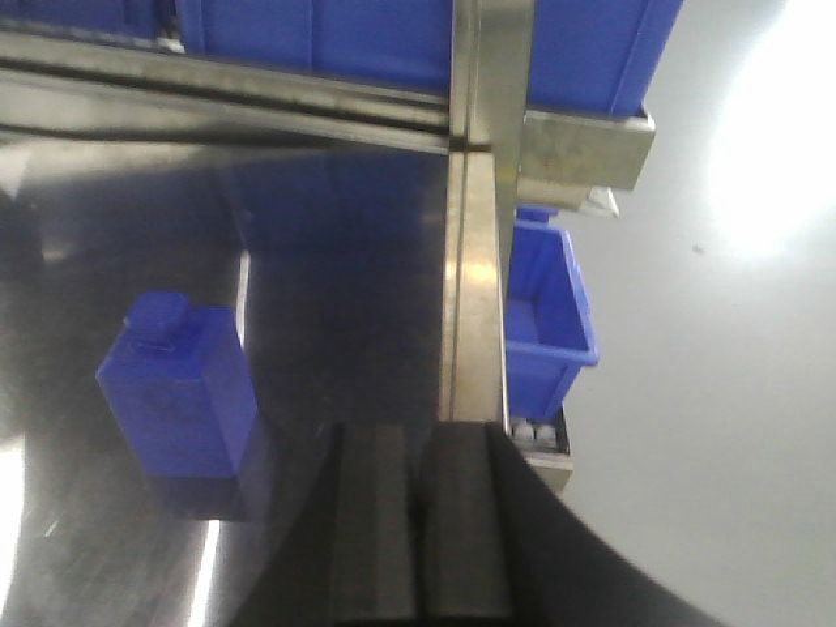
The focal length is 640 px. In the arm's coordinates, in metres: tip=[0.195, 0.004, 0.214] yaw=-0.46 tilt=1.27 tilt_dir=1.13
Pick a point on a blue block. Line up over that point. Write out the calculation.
Blue block: at (173, 378)
Where the gripper would land: (418, 452)
Gap right in the picture ≈ -0.100 m
Gap up in the picture ≈ 0.107 m
Picture right, in the arm's axes = (cos(yaw), sin(yaw)) = (cos(-0.46), sin(-0.46)) = (0.896, -0.444)
Picture up, in the arm's axes = (-sin(yaw), cos(yaw)) = (0.444, 0.896)
Move = gap right × picture right + gap up × picture up = -0.100 × (0.896, -0.444) + 0.107 × (0.444, 0.896) = (-0.042, 0.140) m
New position = tip + move = (0.195, 0.004) + (-0.042, 0.140) = (0.153, 0.144) m
Length of the move = √((-0.042)² + 0.140²) = 0.146 m
Lined up to begin with (within 0.02 m)? 0.146 ≥ 0.02, so no
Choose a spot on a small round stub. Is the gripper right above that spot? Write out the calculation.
Small round stub: at (154, 319)
Where the gripper would land: (418, 452)
Gap right in the picture ≈ -0.109 m
Gap up in the picture ≈ 0.126 m
Picture right, in the arm's axes = (cos(yaw), sin(yaw)) = (cos(-0.46), sin(-0.46)) = (0.896, -0.444)
Picture up, in the arm's axes = (-sin(yaw), cos(yaw)) = (0.444, 0.896)
Move = gap right × picture right + gap up × picture up = -0.109 × (0.896, -0.444) + 0.126 × (0.444, 0.896) = (-0.042, 0.161) m
New position = tip + move = (0.195, 0.004) + (-0.042, 0.161) = (0.153, 0.165) m
Length of the move = √((-0.042)² + 0.161²) = 0.166 m
Lined up (within 0.02 m)? 0.166 ≥ 0.02, so no
